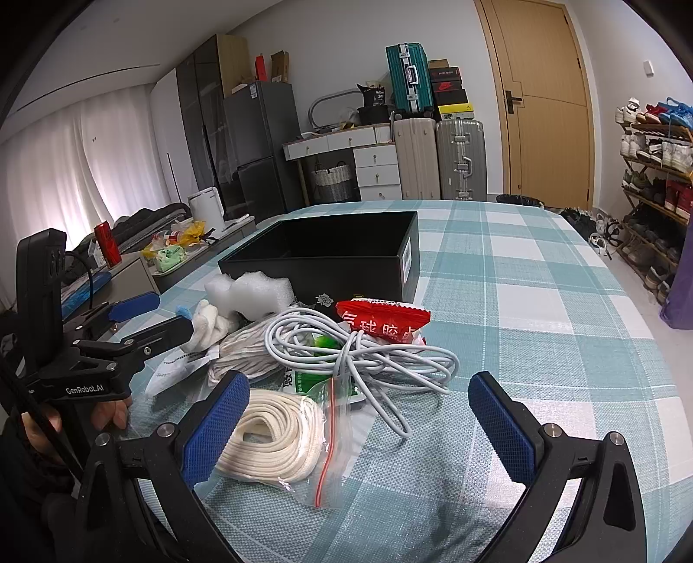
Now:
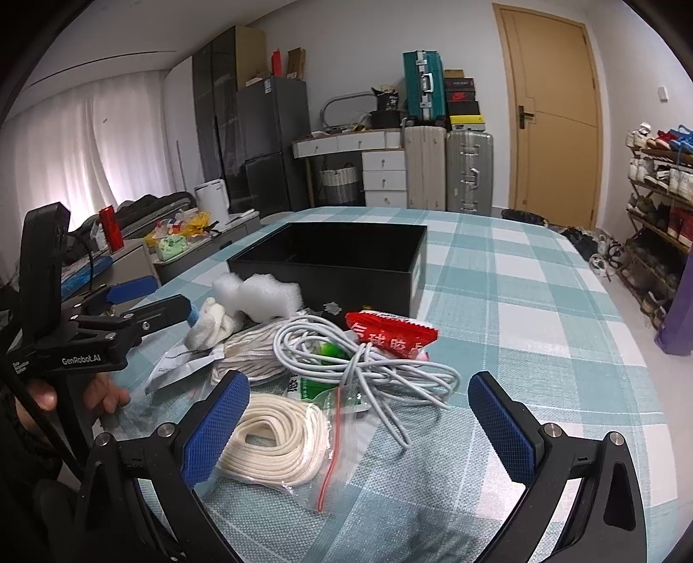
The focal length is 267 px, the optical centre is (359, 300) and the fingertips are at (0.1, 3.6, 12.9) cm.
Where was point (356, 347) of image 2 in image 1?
[347, 335]
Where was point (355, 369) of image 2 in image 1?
[347, 357]
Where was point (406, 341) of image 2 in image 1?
[399, 326]
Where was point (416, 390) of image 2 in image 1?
[414, 377]
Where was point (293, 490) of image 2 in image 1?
[290, 486]
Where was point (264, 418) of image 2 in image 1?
[259, 414]
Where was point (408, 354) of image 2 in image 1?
[401, 339]
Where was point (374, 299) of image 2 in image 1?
[365, 288]
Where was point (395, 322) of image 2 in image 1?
[386, 307]
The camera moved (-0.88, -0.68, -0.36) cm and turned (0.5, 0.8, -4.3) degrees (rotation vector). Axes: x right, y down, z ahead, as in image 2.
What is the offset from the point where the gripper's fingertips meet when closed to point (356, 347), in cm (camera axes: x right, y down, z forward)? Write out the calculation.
Same point in image 1: (347, 335)
Lens distortion: small
Corrected for the turn = (347, 335) rotated by (-0.5, -0.8, 4.3) degrees = (341, 336)
Shift in x = 341 − 356 = -15 px
Pixels from centre = 341 − 359 = -18 px
Depth = (focal length × move right − pixels from centre × move ahead) ÷ shift = (267 × (-0.88) − (-18) × (-0.36)) ÷ (-15) = (-234.96 − 6.48) ÷ (-15) = -241.44 ÷ (-15) = 16.1 cm
Right of the camera = (x − centre x) × depth ÷ focal length = (356 − 359) × 16.1 ÷ 267 = -0.2 cm
Down from the camera = (y − centre y) × depth ÷ focal length = (347 − 300) × 16.1 ÷ 267 = 2.8 cm
Offset = (right, down, depth) − fingertips = (-0.2, 2.8, 16.1) − (0.1, 3.6, 12.9) = (-0.3, -0.8, 3.2) cm
Between the fingers? no
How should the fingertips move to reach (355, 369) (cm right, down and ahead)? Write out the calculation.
Same point in image 1: (347, 357)
Lens distortion: small
Corrected for the turn = (347, 357) rotated by (-0.5, -0.8, 4.3) degrees = (339, 358)
Shift in x = 339 − 355 = -16 px
Pixels from centre = 339 − 359 = -20 px
Depth = (focal length × move right − pixels from centre × move ahead) ÷ shift = (267 × (-0.88) − (-20) × (-0.36)) ÷ (-16) = (-234.96 − 7.2) ÷ (-16) = -242.16 ÷ (-16) = 15.1 cm
Right of the camera = (x − centre x) × depth ÷ focal length = (355 − 359) × 15.1 ÷ 267 = -0.2 cm
Down from the camera = (y − centre y) × depth ÷ focal length = (369 − 300) × 15.1 ÷ 267 = 3.9 cm
Offset = (right, down, depth) − fingertips = (-0.2, 3.9, 15.1) − (0.1, 3.6, 12.9) = (-0.3, 0.3, 2.2) cm
Between the fingers? no
